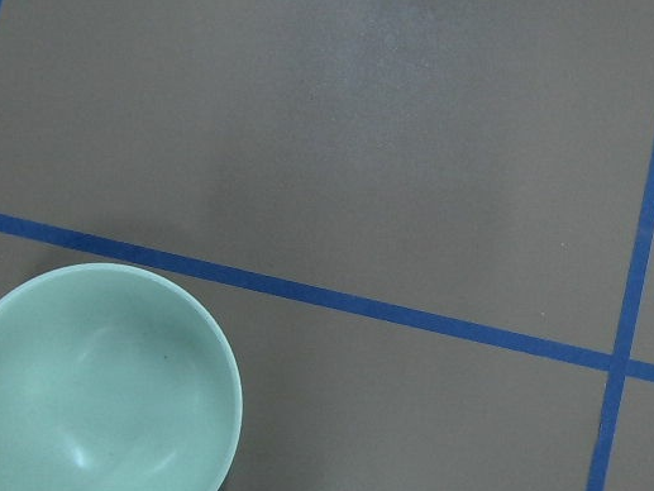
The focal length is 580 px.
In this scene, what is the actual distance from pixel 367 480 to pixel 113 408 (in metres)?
0.144

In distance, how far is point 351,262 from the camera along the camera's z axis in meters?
0.332

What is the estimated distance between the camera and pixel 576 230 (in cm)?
33.7

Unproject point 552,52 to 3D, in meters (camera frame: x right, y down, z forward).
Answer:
(0.133, -0.114, 0.346)

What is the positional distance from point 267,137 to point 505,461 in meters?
0.228

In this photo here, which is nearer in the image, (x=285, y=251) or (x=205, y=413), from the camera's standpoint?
(x=205, y=413)

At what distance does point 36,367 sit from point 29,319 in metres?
0.031

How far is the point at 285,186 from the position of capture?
335mm

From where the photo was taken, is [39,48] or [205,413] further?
[39,48]

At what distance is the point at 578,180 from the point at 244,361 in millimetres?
219

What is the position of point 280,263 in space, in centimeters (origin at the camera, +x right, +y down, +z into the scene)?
(-2.7, 1.0, 33.2)

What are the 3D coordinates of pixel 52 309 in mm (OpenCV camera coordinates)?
(-135, 32, 289)

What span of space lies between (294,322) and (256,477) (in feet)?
0.290

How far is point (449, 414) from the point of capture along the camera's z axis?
0.326 m

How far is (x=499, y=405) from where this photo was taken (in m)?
0.327

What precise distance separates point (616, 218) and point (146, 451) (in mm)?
295

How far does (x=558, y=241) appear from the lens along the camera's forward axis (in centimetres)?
33.6

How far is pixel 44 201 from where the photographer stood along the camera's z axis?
1.089 ft

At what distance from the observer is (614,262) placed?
33.6 cm

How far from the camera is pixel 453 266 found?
0.333 metres
